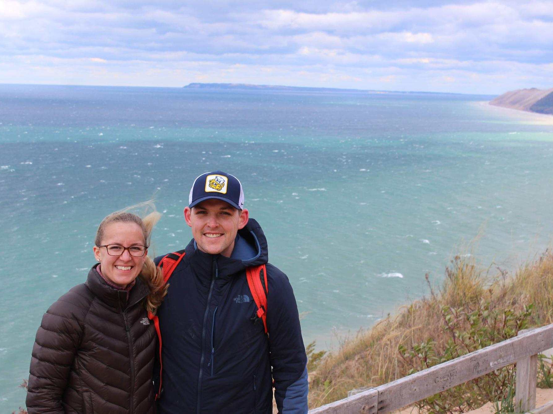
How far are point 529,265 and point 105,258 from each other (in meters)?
10.8

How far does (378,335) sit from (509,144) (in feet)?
143

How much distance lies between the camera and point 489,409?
14.1 ft

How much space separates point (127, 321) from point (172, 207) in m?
19.1

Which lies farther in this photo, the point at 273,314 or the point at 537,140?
the point at 537,140

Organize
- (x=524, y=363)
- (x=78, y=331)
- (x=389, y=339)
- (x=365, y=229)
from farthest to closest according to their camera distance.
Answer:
(x=365, y=229)
(x=389, y=339)
(x=524, y=363)
(x=78, y=331)

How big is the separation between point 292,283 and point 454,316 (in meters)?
8.51

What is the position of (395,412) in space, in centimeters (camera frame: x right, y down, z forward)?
(105, 181, 487)

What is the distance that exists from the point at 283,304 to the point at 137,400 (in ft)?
2.40

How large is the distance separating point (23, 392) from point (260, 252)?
8623 millimetres

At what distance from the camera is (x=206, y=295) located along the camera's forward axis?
2348 millimetres

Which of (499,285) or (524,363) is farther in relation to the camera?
(499,285)

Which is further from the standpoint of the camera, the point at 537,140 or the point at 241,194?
the point at 537,140

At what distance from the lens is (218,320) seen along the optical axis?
232 centimetres

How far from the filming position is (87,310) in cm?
221

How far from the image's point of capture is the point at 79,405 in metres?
2.23

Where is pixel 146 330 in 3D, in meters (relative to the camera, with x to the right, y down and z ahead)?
(-0.55, 0.52, 2.34)

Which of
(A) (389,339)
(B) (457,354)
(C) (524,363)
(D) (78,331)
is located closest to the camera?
(D) (78,331)

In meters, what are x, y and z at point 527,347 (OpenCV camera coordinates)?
(1.64, 0.92, 3.63)

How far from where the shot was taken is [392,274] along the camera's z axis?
14019mm

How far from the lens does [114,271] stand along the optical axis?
2.31m

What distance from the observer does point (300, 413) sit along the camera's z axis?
2417mm

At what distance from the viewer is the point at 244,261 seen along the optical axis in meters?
2.32
